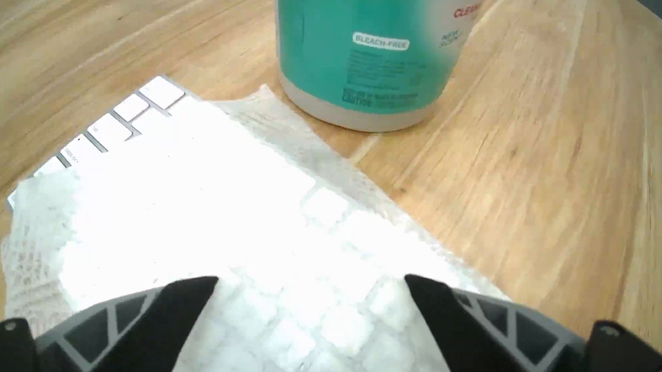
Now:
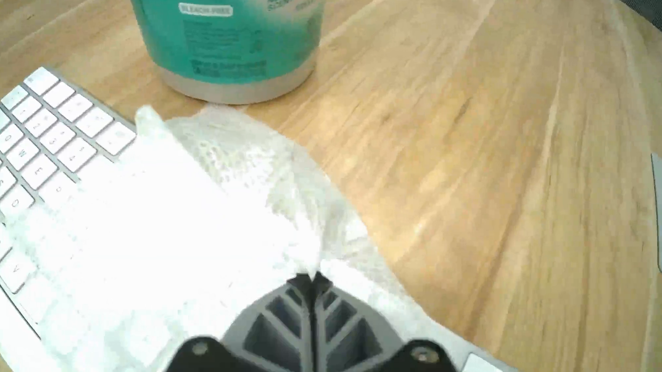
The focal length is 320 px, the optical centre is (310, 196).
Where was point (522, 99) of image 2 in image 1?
[621, 136]
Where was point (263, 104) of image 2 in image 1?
[397, 133]
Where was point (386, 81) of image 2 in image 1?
[506, 112]
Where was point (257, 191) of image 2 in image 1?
[409, 225]
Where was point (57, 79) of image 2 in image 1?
[182, 93]
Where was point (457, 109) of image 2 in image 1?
[572, 145]
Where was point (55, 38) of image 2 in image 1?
[159, 44]
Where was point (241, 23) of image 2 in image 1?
[411, 57]
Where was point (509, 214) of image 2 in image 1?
[624, 252]
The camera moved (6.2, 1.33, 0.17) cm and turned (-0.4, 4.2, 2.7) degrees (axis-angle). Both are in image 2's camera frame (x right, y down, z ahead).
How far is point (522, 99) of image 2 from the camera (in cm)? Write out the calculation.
Same point in image 1: (621, 136)
Lens distortion: too large to triangulate
Depth by eye ≈ 21.6 cm
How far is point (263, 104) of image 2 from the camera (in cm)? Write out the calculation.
Same point in image 1: (397, 133)
Lens distortion: small
Corrected for the turn = (397, 133) rotated by (0.4, -4.2, -2.7) degrees = (369, 128)
Parallax in x = 369 − 263 = 106 px
Pixels from centre = 369 − 310 = 59 px
Depth = (focal length × move right − pixels from centre × move ahead) ÷ parallax = (320 × 6.2 − 59 × 0.17) ÷ 106 = (1984 − 10.03) ÷ 106 = 1973.97 ÷ 106 = 18.6 cm
